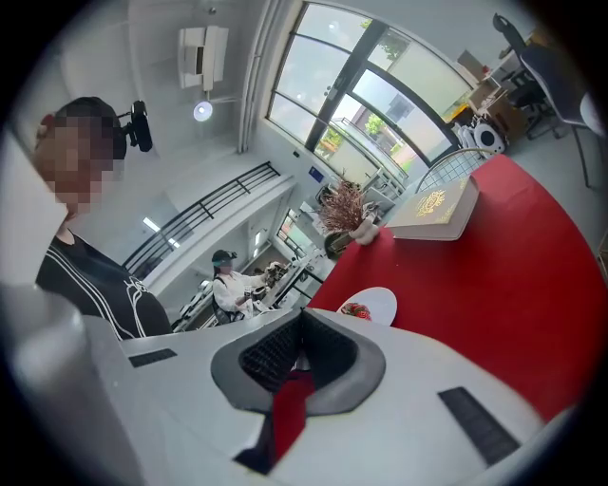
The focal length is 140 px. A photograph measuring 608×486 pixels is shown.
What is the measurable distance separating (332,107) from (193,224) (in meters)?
4.474

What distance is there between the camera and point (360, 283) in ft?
1.284

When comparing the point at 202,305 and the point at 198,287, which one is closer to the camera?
the point at 202,305

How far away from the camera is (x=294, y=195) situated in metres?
4.822

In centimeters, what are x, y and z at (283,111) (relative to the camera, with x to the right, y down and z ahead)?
(-59.8, -375.8, 332.4)

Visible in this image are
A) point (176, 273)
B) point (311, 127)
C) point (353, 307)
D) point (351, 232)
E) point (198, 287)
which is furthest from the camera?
point (198, 287)

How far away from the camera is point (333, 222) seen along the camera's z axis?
554 mm

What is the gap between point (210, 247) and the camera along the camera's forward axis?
301.8 cm

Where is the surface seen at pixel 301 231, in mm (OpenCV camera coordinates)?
(-91, -334, 5144)

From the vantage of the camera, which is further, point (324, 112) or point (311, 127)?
point (311, 127)

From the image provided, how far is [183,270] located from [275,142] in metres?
4.262

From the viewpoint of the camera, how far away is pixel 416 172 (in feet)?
8.593

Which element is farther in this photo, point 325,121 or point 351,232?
point 325,121

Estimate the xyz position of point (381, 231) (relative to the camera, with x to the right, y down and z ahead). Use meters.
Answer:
(0.301, -0.036, 0.519)

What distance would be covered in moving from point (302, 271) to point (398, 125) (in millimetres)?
3251

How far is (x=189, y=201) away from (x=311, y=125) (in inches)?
153.56

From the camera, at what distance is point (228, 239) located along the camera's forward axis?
3.863 m

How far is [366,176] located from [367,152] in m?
0.602

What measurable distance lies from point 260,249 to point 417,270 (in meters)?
6.059

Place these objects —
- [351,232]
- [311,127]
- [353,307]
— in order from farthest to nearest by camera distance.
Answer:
[311,127], [351,232], [353,307]

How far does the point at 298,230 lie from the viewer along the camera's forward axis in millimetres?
5221

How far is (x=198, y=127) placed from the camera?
3.186m

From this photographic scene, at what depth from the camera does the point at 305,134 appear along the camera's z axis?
3504 millimetres
